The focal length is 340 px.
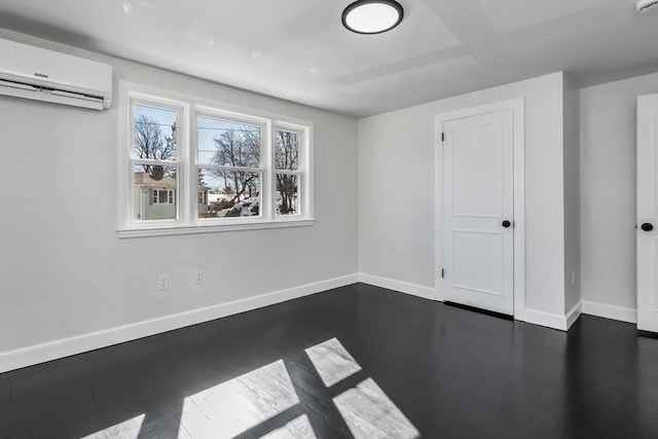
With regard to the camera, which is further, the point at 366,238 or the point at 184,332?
the point at 366,238

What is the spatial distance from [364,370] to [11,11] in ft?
10.8

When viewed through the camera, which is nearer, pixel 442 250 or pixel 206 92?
pixel 206 92

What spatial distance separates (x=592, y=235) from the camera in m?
3.53

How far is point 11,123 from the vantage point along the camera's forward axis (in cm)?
238

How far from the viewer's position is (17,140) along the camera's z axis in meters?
2.40

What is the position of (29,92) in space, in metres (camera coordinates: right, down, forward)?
(-2.09, -0.89, 2.34)

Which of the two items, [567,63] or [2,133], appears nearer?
[2,133]

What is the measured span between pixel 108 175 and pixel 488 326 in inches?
145

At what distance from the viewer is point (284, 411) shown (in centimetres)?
192

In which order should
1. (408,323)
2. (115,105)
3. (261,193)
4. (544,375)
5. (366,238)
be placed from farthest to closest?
(366,238) → (261,193) → (408,323) → (115,105) → (544,375)

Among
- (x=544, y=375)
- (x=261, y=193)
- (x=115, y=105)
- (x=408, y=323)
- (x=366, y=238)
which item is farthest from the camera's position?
(x=366, y=238)

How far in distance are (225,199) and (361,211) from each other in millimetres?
2043

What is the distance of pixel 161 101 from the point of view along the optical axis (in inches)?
122

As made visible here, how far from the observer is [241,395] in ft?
6.84

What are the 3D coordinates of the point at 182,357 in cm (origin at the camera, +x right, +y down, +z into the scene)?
(-113, 107, 261)

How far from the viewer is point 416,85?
3.48 m

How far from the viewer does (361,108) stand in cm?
432

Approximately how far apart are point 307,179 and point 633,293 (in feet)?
11.9

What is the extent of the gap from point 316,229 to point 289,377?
231cm

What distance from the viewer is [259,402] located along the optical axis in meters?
2.02

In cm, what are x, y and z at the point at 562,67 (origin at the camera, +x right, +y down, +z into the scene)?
(209, -136, 301)

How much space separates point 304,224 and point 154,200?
1740mm
